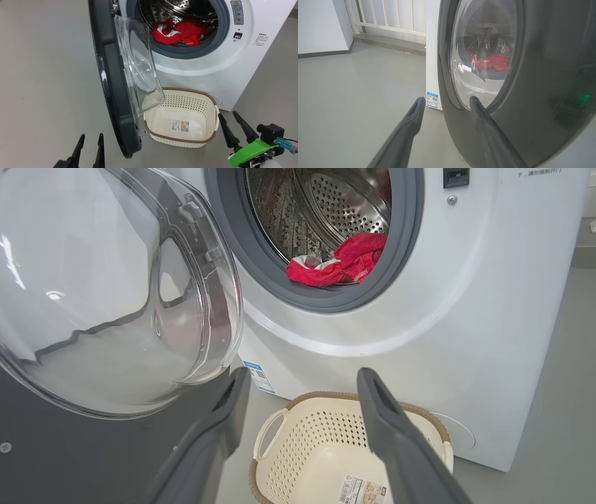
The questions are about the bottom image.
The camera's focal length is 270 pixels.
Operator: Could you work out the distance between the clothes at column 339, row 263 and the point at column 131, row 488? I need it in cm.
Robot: 43.3 cm.
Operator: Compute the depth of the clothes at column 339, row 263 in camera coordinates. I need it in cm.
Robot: 48.5 cm.
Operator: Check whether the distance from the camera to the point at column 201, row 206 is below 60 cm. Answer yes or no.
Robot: Yes.
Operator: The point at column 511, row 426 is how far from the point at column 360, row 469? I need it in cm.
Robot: 27.7 cm.
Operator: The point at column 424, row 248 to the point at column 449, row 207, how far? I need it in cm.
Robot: 4.9 cm.
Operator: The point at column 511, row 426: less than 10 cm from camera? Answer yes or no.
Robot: No.
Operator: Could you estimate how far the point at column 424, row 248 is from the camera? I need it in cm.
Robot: 31.7 cm.
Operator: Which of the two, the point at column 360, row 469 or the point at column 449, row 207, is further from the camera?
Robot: The point at column 360, row 469.
